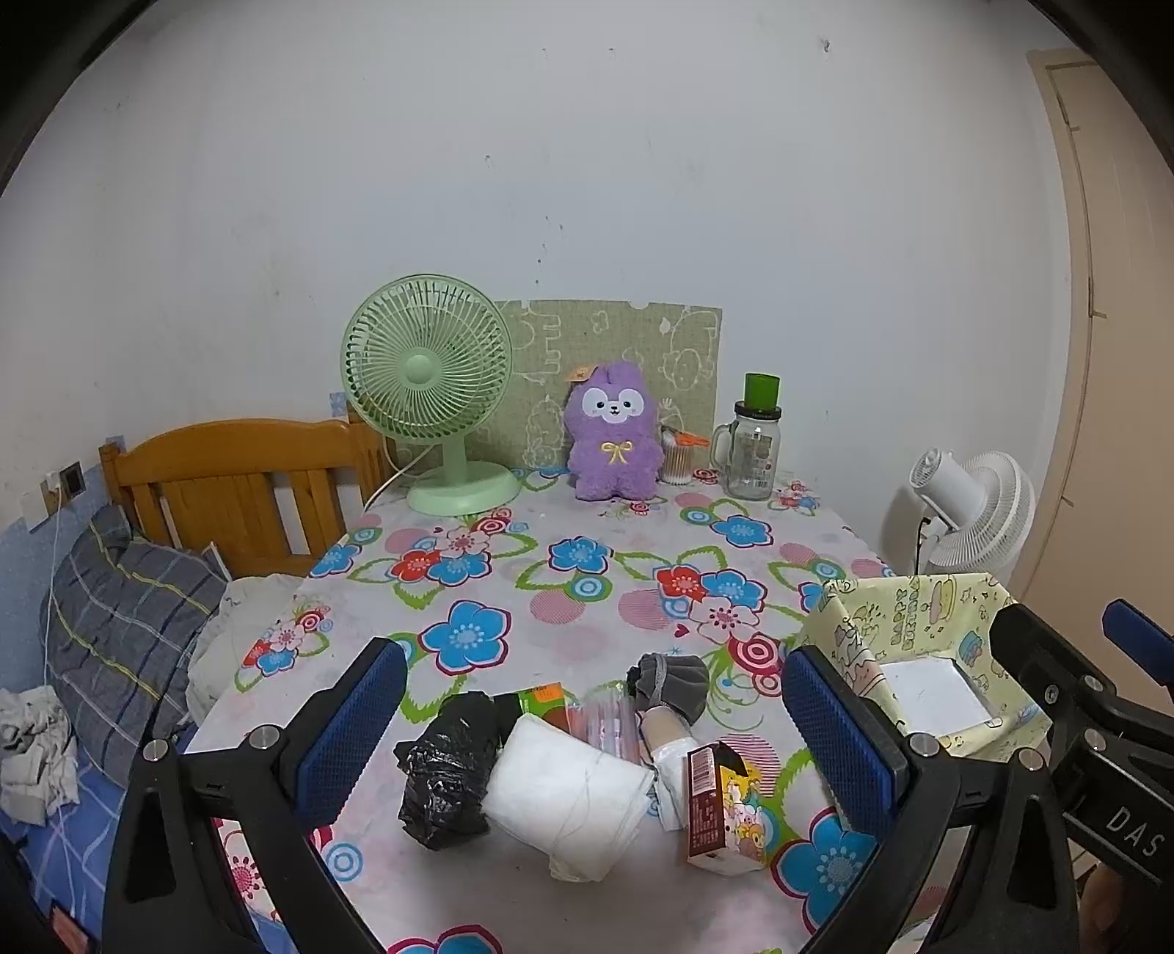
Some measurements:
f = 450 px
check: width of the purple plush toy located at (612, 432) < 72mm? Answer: No.
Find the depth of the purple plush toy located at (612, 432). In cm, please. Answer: Approximately 63.0cm.
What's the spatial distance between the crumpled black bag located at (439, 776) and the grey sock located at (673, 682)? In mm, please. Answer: Approximately 165mm.
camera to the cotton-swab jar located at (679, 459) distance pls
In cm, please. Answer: Approximately 68.9cm.
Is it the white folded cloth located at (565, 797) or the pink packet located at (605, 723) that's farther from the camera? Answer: The pink packet.
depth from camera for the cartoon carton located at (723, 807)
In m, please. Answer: Approximately 0.190m.
